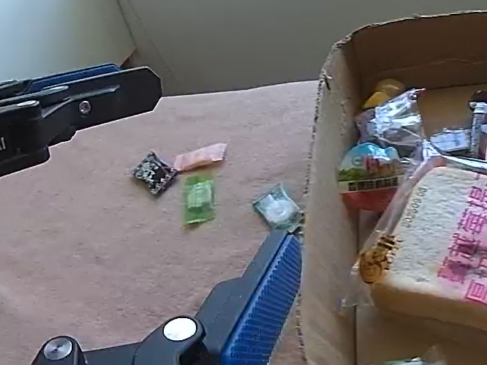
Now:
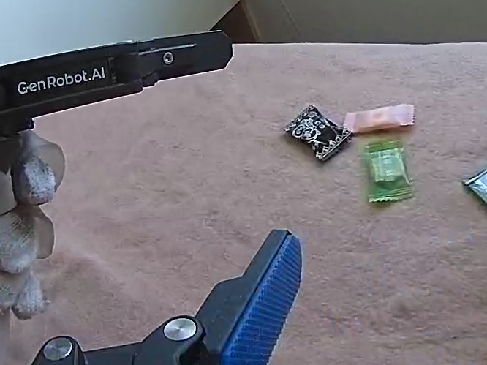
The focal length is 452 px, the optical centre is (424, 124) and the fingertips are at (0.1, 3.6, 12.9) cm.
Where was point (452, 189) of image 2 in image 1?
[244, 209]
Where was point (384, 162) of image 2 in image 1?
[196, 192]
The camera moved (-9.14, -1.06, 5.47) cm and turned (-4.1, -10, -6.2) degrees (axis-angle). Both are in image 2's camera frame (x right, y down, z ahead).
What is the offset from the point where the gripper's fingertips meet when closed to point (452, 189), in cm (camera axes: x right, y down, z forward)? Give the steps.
Same point in image 1: (244, 209)
Lens distortion: too large to triangulate
Estimated depth ≈ 25.3 cm
Right of the camera = (x − centre x) × depth ÷ focal length = (452 − 424) × 25.3 ÷ 452 = 1.6 cm
Down from the camera = (y − centre y) × depth ÷ focal length = (189 − 124) × 25.3 ÷ 452 = 3.6 cm
Offset = (right, down, depth) − fingertips = (1.6, 3.6, 25.3) − (0.1, 3.6, 12.9) = (1.5, 0.0, 12.4) cm
Would closing now pinch that exact spot? no
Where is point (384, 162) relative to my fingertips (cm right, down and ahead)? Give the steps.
Same point in image 1: (196, 192)
Lens distortion: too large to triangulate
Estimated depth ≈ 27.2 cm
Right of the camera = (x − centre x) × depth ÷ focal length = (384 − 424) × 27.2 ÷ 452 = -2.4 cm
Down from the camera = (y − centre y) × depth ÷ focal length = (162 − 124) × 27.2 ÷ 452 = 2.3 cm
Offset = (right, down, depth) − fingertips = (-2.4, 2.3, 27.2) − (0.1, 3.6, 12.9) = (-2.5, -1.3, 14.3) cm
Would closing now pinch that exact spot? no
